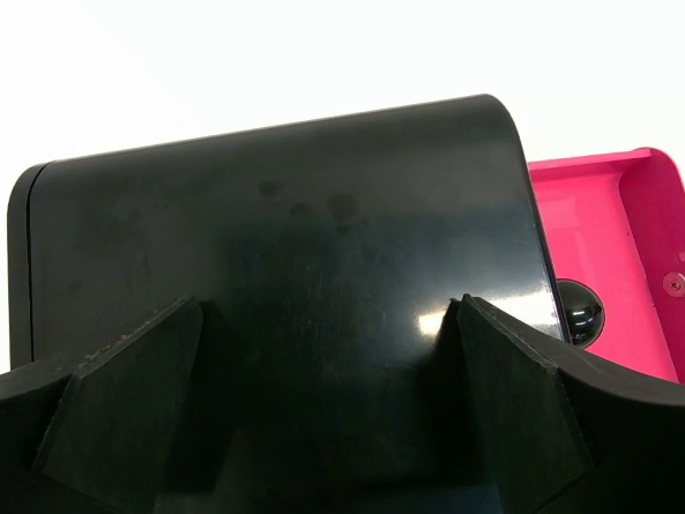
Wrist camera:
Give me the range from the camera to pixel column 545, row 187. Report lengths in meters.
~0.294 m.
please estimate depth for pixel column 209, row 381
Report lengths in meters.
~0.150 m.
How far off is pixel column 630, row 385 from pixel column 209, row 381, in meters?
~0.122 m.
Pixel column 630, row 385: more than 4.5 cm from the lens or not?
Yes.
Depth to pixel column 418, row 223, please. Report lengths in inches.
~6.2 in.
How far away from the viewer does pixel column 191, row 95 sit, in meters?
~0.371 m.
